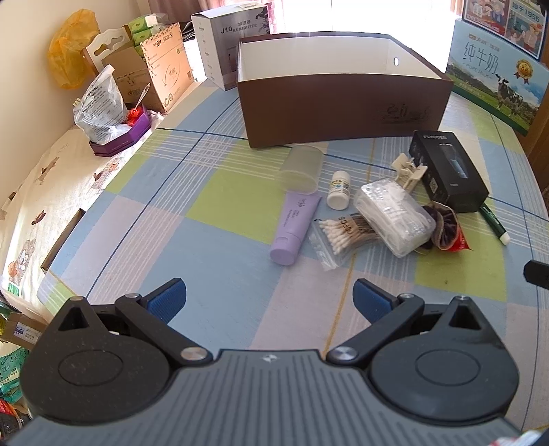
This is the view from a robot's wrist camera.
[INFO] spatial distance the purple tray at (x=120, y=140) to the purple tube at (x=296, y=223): 38 in
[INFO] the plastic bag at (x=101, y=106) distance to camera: 35 in
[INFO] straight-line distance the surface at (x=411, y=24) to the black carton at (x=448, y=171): 62 in
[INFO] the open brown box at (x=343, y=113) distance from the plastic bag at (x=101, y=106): 43 in
